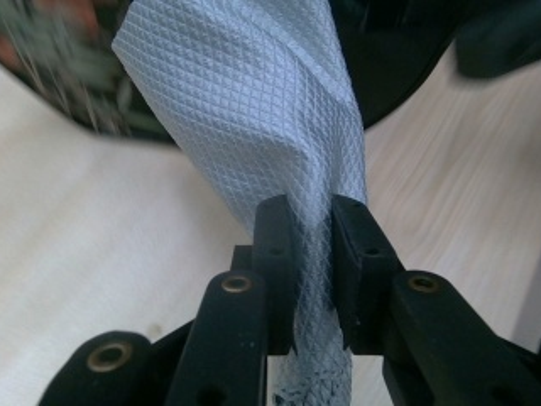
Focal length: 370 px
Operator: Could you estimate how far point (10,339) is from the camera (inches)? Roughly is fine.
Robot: 6in
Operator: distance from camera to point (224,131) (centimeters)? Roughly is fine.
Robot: 9cm
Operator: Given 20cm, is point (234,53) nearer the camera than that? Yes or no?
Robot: yes
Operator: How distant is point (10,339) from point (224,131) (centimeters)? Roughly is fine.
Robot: 14cm
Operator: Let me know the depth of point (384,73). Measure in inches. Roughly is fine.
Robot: 6in
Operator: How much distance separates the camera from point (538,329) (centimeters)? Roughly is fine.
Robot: 23cm
